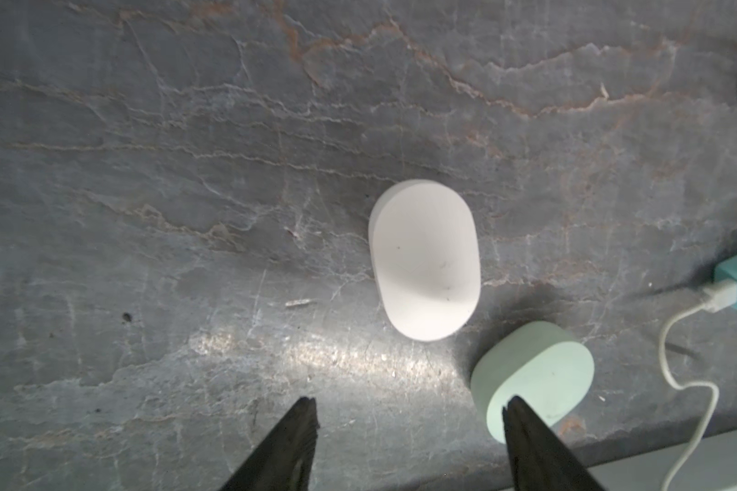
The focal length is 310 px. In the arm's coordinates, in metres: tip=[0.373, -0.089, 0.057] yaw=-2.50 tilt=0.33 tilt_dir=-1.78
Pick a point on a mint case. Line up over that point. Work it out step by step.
Mint case: at (532, 373)
Spot straight below the gripper: (380, 319)
Offset right in the picture ≈ 0.064 m
Offset up in the picture ≈ -0.019 m
Picture right, in the arm's axes = (cos(yaw), sin(yaw)) = (cos(-2.50), sin(-2.50)) = (-0.801, -0.598)
Picture up, in the arm's axes = (-sin(yaw), cos(yaw)) = (0.598, -0.801)
Move = offset right × picture right + offset up × picture up = 0.064 × (-0.801, -0.598) + (-0.019) × (0.598, -0.801) = (-0.063, -0.023) m
Goal = tip + move = (0.373, -0.089) + (-0.063, -0.023) = (0.310, -0.112) m
Distance to move = √((-0.063)² + (-0.023)²) = 0.067 m
Lined up already (within 0.02 m)? 0.067 ≥ 0.02, so no
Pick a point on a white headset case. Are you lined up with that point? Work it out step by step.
White headset case: at (423, 260)
Spot straight below the gripper: (380, 319)
Offset right in the picture ≈ 0.014 m
Offset up in the picture ≈ 0.033 m
Picture right, in the arm's axes = (cos(yaw), sin(yaw)) = (cos(-2.50), sin(-2.50)) = (-0.801, -0.598)
Picture up, in the arm's axes = (-sin(yaw), cos(yaw)) = (0.598, -0.801)
Move = offset right × picture right + offset up × picture up = 0.014 × (-0.801, -0.598) + 0.033 × (0.598, -0.801) = (0.009, -0.035) m
Goal = tip + move = (0.373, -0.089) + (0.009, -0.035) = (0.382, -0.124) m
Distance to move = √(0.009² + (-0.035)²) = 0.036 m
Lined up (within 0.02 m)? 0.036 ≥ 0.02, so no
